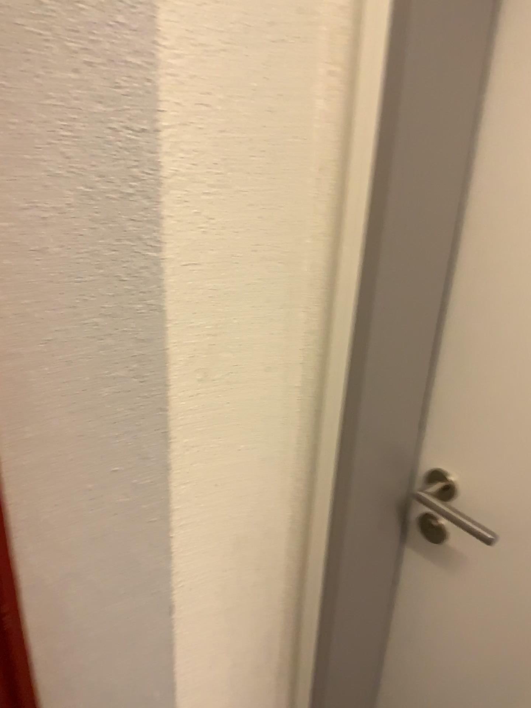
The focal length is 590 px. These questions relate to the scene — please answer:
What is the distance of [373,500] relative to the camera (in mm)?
934

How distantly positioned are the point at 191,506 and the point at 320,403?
0.28 meters

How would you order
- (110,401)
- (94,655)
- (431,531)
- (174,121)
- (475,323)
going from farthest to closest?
(431,531) → (94,655) → (475,323) → (110,401) → (174,121)

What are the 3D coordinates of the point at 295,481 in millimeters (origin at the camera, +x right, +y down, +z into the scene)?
(52, 221, 964)

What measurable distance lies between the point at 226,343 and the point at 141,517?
232mm

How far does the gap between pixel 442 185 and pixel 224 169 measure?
0.31m

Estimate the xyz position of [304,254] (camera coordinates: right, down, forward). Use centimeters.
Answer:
(5, -13, 80)

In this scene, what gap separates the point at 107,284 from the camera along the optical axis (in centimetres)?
60

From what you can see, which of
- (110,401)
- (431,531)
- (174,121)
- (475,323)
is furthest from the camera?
(431,531)

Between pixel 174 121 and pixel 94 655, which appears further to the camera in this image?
pixel 94 655

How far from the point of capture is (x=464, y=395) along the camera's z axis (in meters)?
0.86

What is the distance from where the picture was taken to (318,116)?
0.74 metres

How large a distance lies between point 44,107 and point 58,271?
17 centimetres

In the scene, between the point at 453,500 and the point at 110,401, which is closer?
the point at 110,401

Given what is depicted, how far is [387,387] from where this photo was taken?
0.84 metres

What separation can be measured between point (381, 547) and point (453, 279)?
18.7 inches

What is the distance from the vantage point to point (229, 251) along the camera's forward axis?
2.23ft

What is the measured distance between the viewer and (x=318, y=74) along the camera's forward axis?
0.72m

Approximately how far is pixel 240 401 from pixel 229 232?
222 mm

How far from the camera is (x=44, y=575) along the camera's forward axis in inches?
34.4

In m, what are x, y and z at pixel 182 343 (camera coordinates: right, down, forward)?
(-0.09, 0.00, 0.63)

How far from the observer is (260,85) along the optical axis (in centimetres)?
64
